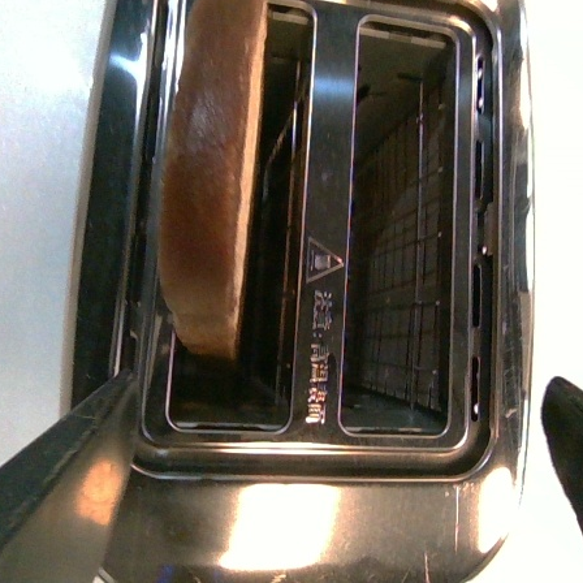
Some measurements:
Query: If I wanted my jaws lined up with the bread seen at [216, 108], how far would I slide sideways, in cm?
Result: About 2.8 cm to the left.
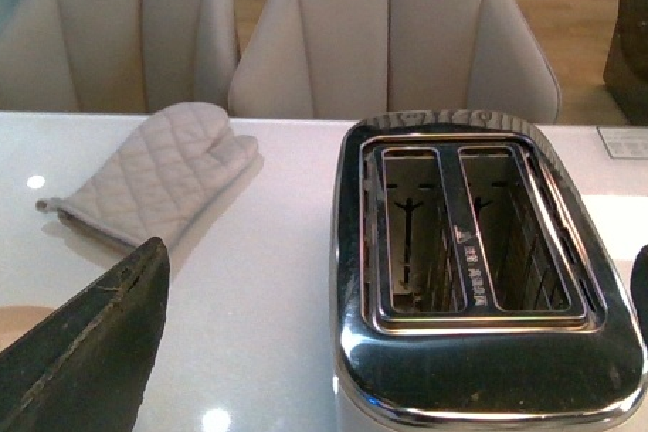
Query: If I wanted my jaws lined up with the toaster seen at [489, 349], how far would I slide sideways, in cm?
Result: About 5.6 cm to the right.
